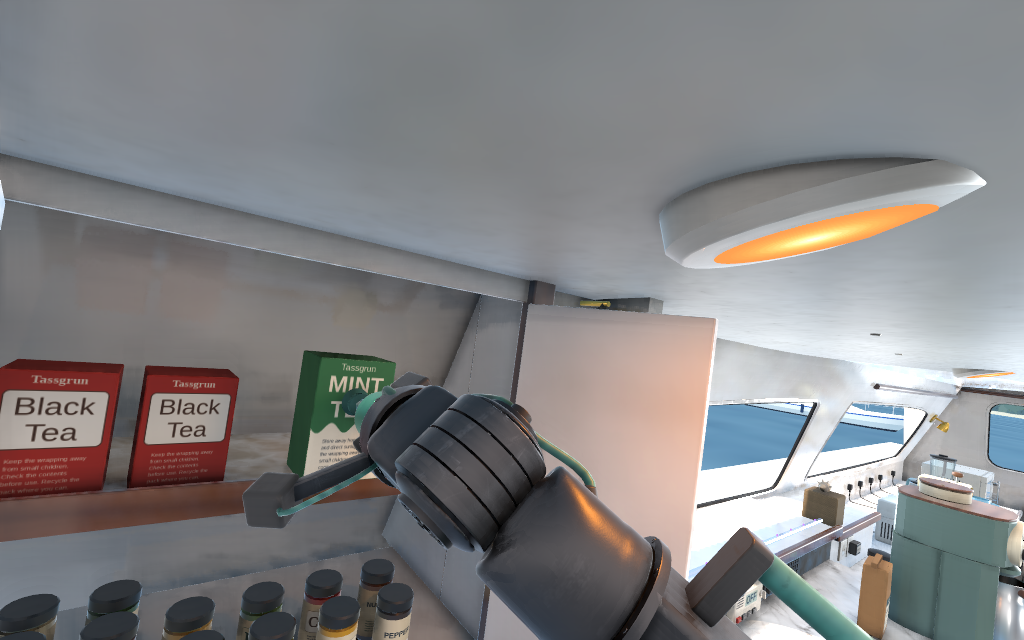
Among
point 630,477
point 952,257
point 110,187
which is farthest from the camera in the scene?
point 630,477

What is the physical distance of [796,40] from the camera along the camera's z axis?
0.132m

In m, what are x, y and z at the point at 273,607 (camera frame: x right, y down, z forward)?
(-0.278, 0.335, 0.522)

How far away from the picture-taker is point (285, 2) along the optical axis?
138 millimetres

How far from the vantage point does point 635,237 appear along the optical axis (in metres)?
0.351

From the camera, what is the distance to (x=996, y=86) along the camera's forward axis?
0.142m

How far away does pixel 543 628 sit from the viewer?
8.25 inches

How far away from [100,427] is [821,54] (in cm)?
52.3

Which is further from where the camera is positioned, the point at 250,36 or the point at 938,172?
the point at 938,172

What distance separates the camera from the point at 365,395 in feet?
1.301

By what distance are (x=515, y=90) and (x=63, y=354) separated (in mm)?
601

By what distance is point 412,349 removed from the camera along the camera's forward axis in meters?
0.722

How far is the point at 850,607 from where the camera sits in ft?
4.867

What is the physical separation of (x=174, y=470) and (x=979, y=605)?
78.60 inches

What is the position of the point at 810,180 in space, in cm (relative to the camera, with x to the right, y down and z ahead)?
(13.5, -6.3, 20.3)

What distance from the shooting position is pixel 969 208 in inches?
9.20

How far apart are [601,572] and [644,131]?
19.8cm

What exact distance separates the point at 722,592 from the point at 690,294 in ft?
1.397

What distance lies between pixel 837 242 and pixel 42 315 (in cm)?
72.5

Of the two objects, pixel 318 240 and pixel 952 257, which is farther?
pixel 318 240

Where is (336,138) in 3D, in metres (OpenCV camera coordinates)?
(-0.090, -0.093, 0.230)

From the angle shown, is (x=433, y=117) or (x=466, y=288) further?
(x=466, y=288)

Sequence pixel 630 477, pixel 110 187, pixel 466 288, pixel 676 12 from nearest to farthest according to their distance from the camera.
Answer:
pixel 676 12
pixel 110 187
pixel 630 477
pixel 466 288
